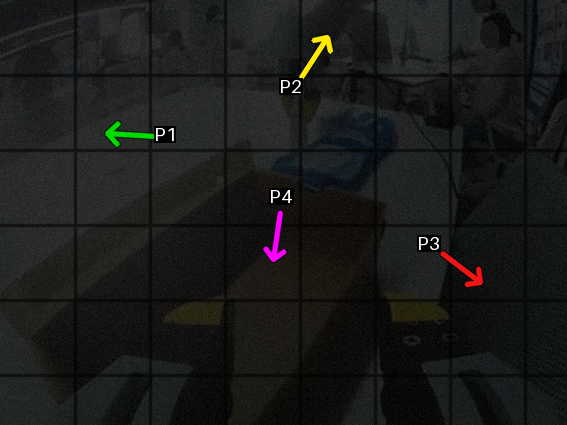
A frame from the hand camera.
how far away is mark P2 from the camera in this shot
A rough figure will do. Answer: 0.36 m
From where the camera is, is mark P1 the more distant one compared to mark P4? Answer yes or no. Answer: yes
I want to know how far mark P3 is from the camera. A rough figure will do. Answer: 0.22 m
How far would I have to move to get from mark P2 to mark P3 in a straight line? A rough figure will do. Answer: 0.40 m
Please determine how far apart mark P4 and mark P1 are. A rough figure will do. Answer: 0.76 m
